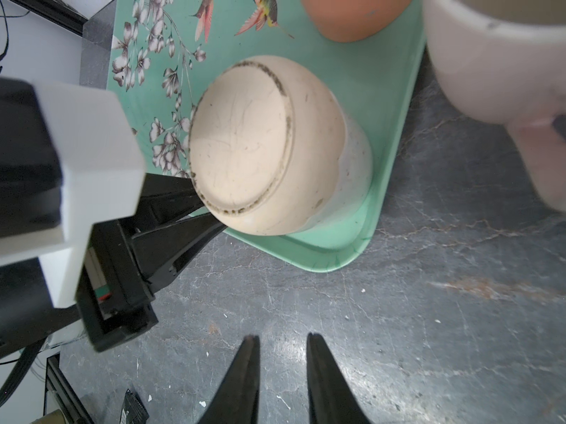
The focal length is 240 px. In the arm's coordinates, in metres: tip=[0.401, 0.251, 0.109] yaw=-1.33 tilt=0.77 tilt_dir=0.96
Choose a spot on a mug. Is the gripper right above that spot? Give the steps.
Mug: at (281, 155)
Going straight down, the gripper lands at: (355, 295)
Error right in the picture: about 0.000 m
Error up in the picture: about 0.073 m
Picture right, in the arm's axes = (cos(yaw), sin(yaw)) = (cos(-1.33), sin(-1.33)) = (0.238, -0.971)
Picture up, in the arm's axes = (-sin(yaw), cos(yaw)) = (0.971, 0.238)
Move = error right * picture right + error up * picture up = 0.000 * (0.238, -0.971) + 0.073 * (0.971, 0.238) = (0.071, 0.017) m
Goal = tip + move = (0.401, 0.251) + (0.071, 0.017) = (0.472, 0.268) m
Length of the move = sqrt(0.071^2 + 0.017^2) = 0.073 m
Lined up (within 0.02 m)? 0.073 >= 0.02, so no
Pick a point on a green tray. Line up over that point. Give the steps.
Green tray: at (369, 69)
Going straight down, the gripper lands at: (355, 295)
Error right in the picture: about 0.017 m
Error up in the picture: about 0.152 m
Picture right, in the arm's axes = (cos(yaw), sin(yaw)) = (cos(-1.33), sin(-1.33)) = (0.238, -0.971)
Picture up, in the arm's axes = (-sin(yaw), cos(yaw)) = (0.971, 0.238)
Move = error right * picture right + error up * picture up = 0.017 * (0.238, -0.971) + 0.152 * (0.971, 0.238) = (0.152, 0.020) m
Goal = tip + move = (0.401, 0.251) + (0.152, 0.020) = (0.553, 0.271) m
Length of the move = sqrt(0.152^2 + 0.020^2) = 0.153 m
Lined up already (within 0.02 m)? 0.153 >= 0.02, so no
